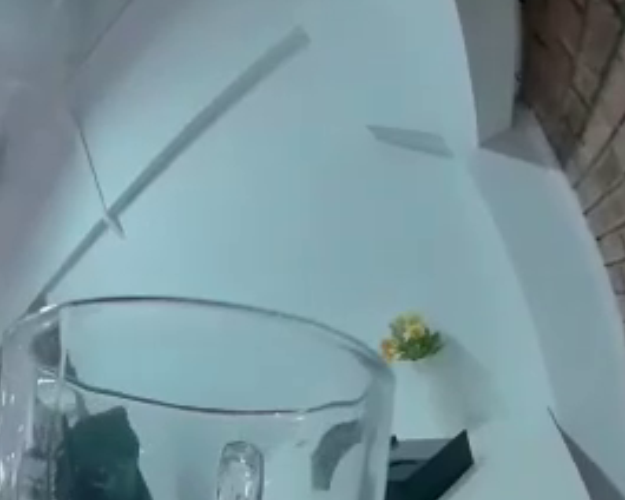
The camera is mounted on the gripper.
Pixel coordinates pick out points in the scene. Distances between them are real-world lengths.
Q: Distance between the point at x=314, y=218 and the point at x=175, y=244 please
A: The distance is about 65cm.
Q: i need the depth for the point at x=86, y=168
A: Its depth is about 177cm.
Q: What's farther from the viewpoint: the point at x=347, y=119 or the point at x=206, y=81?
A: I'd go with the point at x=206, y=81.
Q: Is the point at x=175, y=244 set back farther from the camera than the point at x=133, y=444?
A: yes
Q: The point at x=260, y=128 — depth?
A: Looks like 138cm.
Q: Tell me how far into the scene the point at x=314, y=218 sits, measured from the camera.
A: Depth: 126cm.
